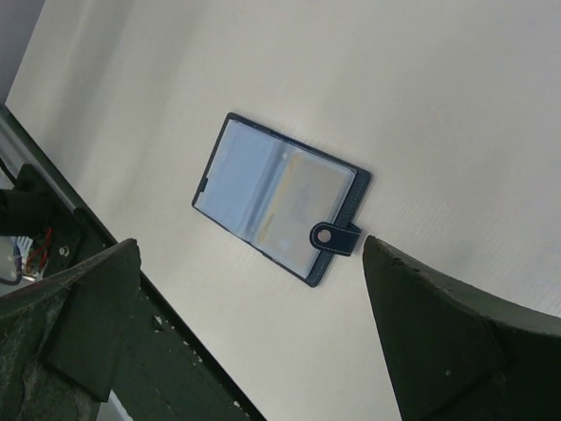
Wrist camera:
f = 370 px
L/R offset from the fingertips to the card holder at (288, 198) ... right by 1.1 inches
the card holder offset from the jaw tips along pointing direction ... 4.9 inches
